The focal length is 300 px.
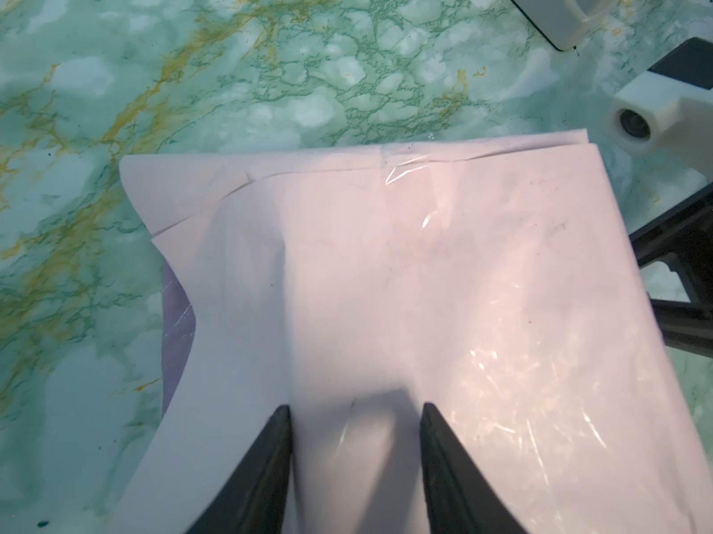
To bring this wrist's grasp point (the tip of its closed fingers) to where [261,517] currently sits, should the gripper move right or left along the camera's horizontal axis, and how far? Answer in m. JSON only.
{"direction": "left", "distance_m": 0.020}

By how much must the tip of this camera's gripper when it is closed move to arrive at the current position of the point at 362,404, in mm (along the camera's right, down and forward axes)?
(3, -4, 2)

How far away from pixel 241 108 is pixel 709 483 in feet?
0.823

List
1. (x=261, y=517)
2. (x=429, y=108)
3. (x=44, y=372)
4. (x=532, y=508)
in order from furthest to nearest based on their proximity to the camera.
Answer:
(x=429, y=108), (x=44, y=372), (x=532, y=508), (x=261, y=517)

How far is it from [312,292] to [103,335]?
0.412 ft

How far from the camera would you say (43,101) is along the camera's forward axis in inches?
6.50

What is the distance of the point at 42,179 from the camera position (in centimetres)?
15.9

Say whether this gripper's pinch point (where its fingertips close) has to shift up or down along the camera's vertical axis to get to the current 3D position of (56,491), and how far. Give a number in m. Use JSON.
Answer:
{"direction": "down", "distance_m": 0.050}

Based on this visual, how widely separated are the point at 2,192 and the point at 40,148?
2.8 cm

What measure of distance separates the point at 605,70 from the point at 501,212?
0.241m

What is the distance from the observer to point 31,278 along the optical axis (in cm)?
15.1

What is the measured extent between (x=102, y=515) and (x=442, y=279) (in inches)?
7.14

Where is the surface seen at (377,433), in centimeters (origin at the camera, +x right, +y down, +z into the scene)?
(0.7, 4.9, 9.8)

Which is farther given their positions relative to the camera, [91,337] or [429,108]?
[429,108]

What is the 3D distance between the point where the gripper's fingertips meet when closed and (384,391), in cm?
1.3

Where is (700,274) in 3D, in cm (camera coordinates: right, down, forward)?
(16.1, 0.3, 14.1)

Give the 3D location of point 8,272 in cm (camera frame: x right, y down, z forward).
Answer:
(-17.6, 0.2, 15.0)

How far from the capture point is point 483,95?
0.705ft

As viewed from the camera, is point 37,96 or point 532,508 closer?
point 532,508

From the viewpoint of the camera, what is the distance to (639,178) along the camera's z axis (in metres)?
0.225

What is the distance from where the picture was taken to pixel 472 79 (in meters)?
0.216

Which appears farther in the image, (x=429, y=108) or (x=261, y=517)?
(x=429, y=108)

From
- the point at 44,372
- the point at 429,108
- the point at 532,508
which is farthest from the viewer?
the point at 429,108

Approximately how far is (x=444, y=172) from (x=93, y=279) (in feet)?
0.592

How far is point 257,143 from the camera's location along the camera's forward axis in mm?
182

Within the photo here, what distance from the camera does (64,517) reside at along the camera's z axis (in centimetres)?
14.0

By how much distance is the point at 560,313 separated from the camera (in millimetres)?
103
